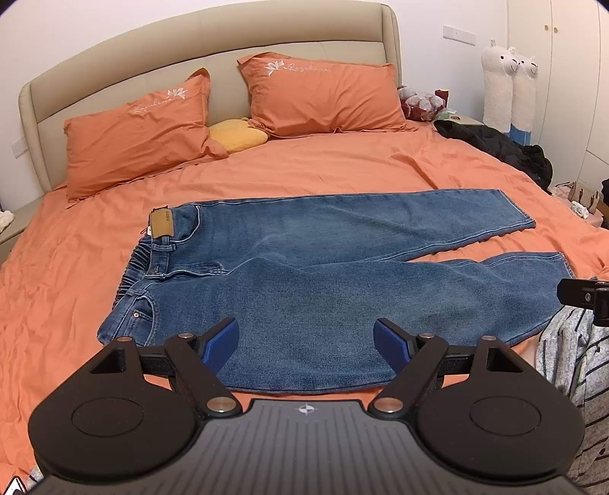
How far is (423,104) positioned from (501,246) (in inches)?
34.99

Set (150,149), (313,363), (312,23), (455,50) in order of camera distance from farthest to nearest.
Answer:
1. (455,50)
2. (312,23)
3. (150,149)
4. (313,363)

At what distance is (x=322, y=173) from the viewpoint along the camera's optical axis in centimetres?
75.0

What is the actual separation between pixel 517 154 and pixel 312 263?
1.245 metres

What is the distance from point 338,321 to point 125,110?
105.8 cm

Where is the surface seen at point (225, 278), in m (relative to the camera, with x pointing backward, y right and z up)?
(-0.428, -0.125, -0.037)

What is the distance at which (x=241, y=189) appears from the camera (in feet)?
2.331

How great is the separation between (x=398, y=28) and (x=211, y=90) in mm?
1092

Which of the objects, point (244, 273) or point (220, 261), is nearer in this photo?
point (244, 273)

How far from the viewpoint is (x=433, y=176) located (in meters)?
0.695

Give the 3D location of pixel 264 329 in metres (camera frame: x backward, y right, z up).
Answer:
(-0.382, -0.058, -0.104)

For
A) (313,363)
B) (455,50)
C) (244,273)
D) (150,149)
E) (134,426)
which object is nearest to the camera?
(134,426)

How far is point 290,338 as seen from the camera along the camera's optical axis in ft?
1.222

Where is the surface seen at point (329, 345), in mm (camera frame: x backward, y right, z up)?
(-360, 31, -121)

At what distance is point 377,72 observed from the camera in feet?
3.423

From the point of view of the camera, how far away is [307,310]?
0.391 meters

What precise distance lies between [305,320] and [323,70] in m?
1.032

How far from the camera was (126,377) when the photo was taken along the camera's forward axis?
6.3 centimetres

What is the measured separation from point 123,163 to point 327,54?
99.6 cm

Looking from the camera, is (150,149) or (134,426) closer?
(134,426)

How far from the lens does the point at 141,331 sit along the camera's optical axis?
36.7 centimetres

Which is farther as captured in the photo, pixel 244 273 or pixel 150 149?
pixel 150 149

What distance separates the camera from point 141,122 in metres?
0.812
